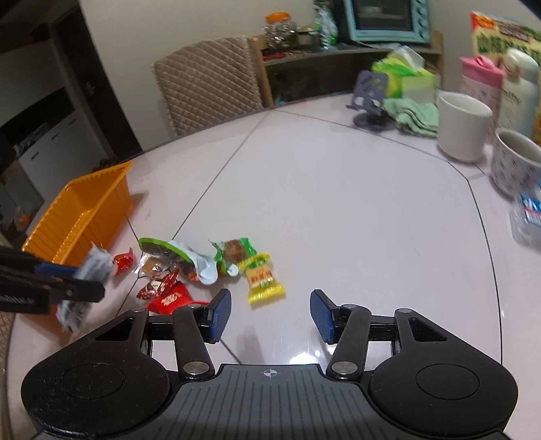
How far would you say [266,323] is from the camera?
0.205 metres

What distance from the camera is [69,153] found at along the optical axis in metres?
1.927

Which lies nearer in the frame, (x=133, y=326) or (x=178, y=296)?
(x=133, y=326)

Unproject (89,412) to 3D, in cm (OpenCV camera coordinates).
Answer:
(-3.8, 3.8, 3.3)

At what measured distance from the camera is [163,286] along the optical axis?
0.728 ft

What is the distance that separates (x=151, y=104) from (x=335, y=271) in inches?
54.32

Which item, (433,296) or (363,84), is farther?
(363,84)

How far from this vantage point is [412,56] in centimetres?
34.9

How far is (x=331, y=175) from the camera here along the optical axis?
0.318 meters

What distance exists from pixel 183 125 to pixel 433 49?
126.9 centimetres

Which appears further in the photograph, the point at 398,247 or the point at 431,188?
the point at 431,188

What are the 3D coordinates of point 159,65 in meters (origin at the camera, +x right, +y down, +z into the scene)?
(-0.484, -0.731, 0.835)

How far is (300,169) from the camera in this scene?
34.2cm

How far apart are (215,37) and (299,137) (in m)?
1.003

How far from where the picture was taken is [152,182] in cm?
42.3

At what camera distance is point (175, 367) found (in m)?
0.190

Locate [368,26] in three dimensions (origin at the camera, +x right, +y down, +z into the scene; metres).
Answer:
(0.425, -0.900, 0.757)

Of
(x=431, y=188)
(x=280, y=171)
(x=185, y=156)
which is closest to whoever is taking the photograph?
(x=431, y=188)

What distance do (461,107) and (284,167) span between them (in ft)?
0.972

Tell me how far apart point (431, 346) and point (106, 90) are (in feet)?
10.763

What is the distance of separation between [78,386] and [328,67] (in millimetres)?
1482

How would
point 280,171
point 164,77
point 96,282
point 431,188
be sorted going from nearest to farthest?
point 96,282
point 431,188
point 280,171
point 164,77

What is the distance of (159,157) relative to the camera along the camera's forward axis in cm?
49.4
